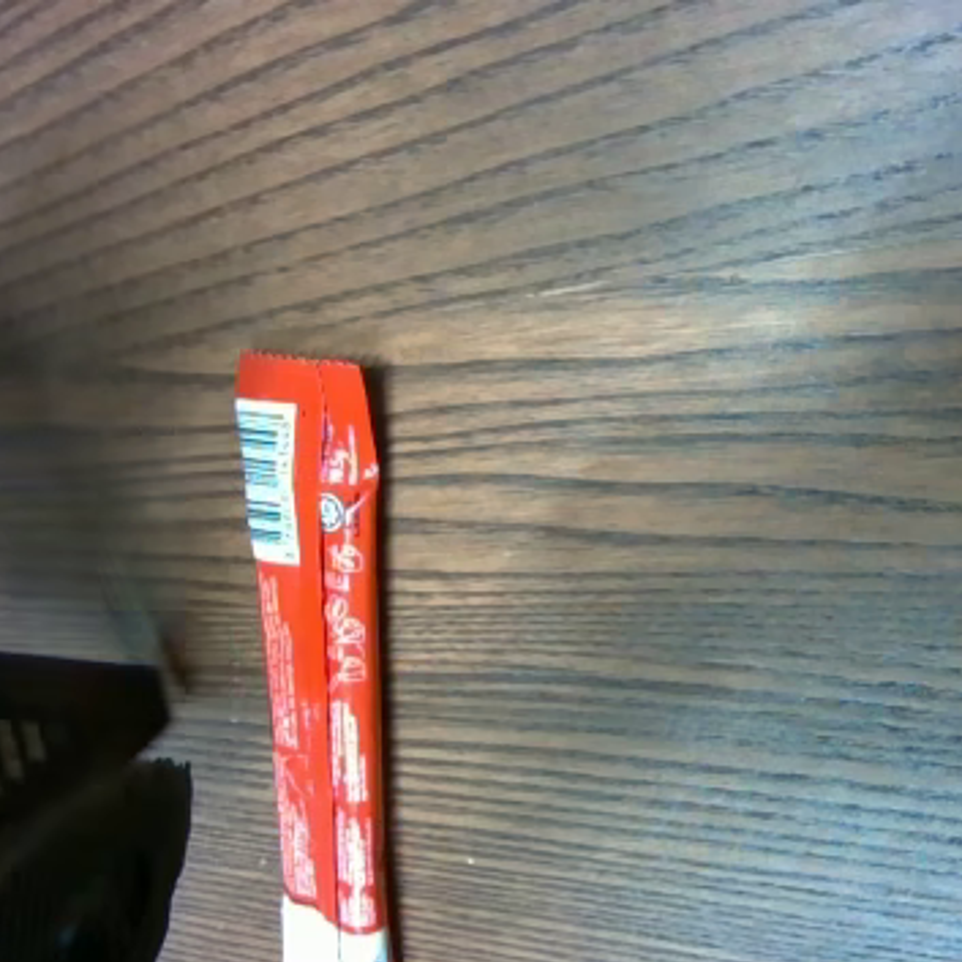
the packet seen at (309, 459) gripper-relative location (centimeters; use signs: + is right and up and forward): (-6.0, 0.4, 8.7)
